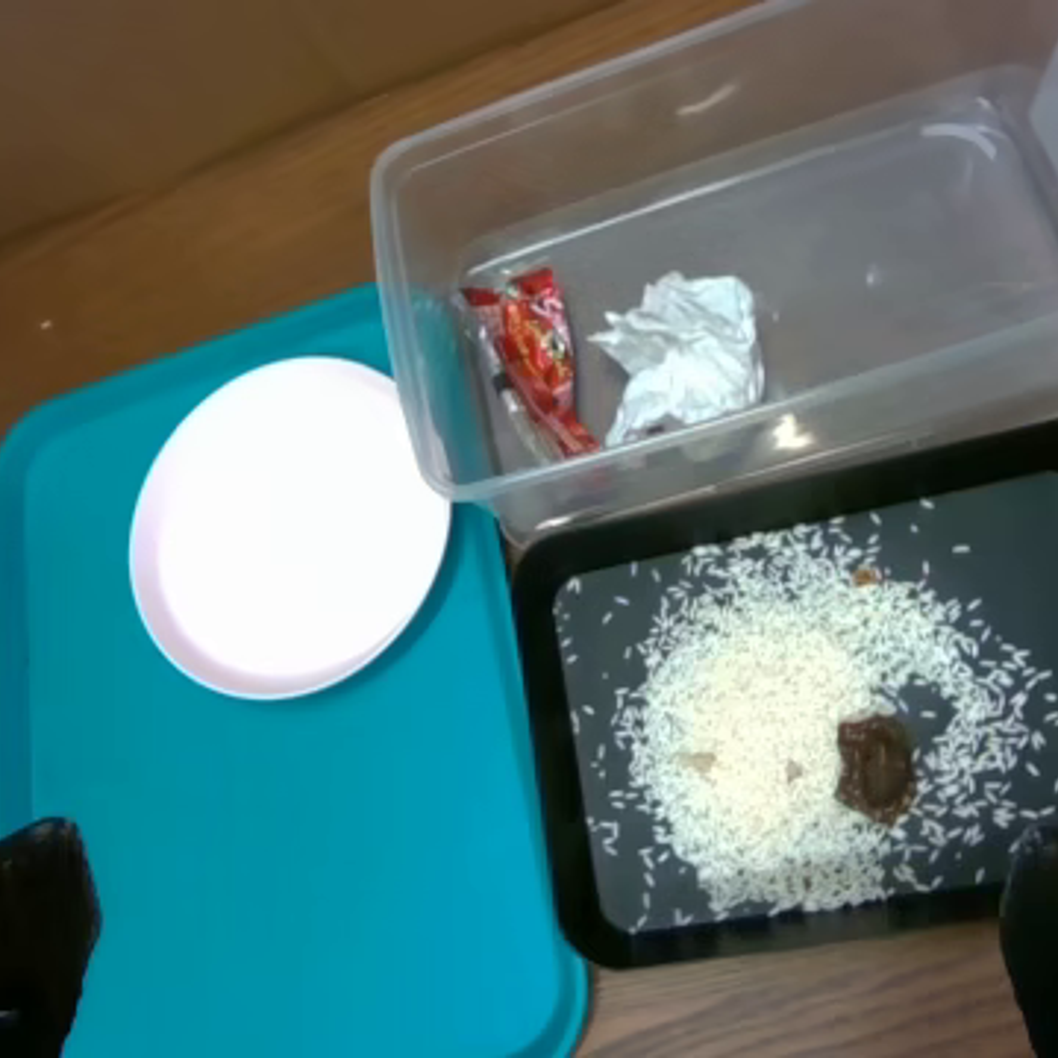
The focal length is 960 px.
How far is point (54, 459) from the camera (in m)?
0.581
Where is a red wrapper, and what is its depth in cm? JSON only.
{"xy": [515, 310], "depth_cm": 49.8}
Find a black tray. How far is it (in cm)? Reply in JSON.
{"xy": [1038, 542], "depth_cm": 41.7}
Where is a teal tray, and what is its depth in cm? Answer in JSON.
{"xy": [312, 824], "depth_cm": 47.1}
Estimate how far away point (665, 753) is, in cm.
43.5
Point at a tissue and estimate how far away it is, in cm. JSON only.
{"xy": [680, 339], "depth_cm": 43.6}
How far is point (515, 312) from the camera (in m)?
0.497
